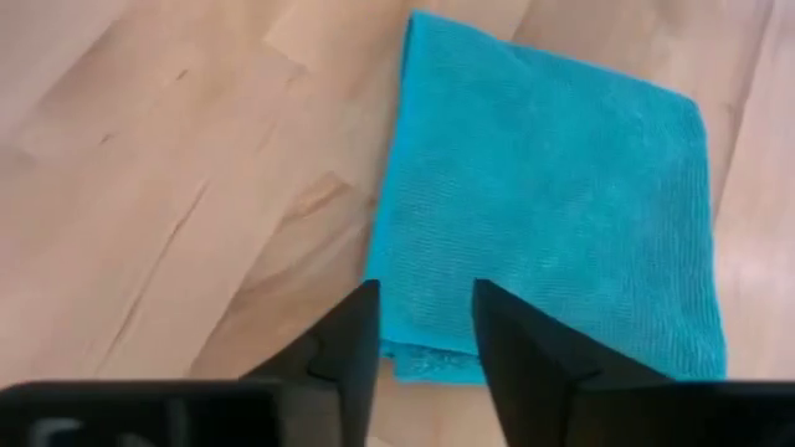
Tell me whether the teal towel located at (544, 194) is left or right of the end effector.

right

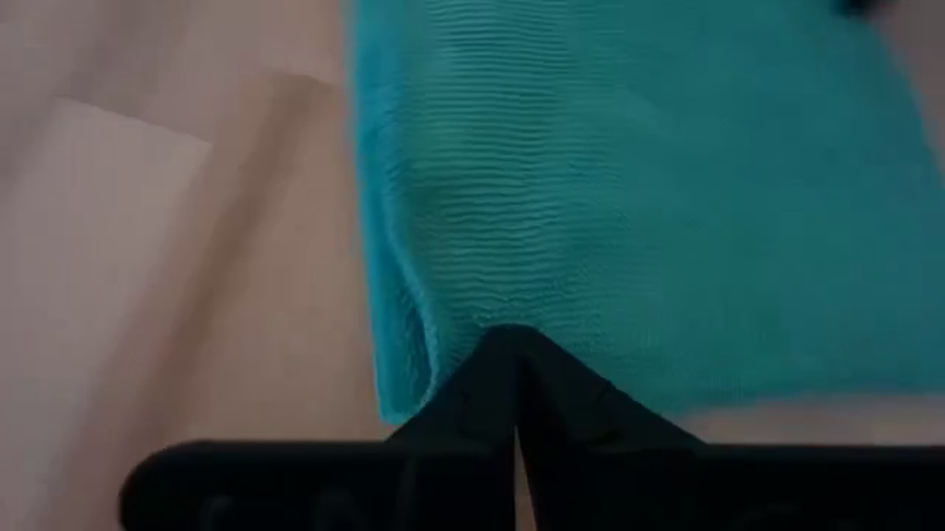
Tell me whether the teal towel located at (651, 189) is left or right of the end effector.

right

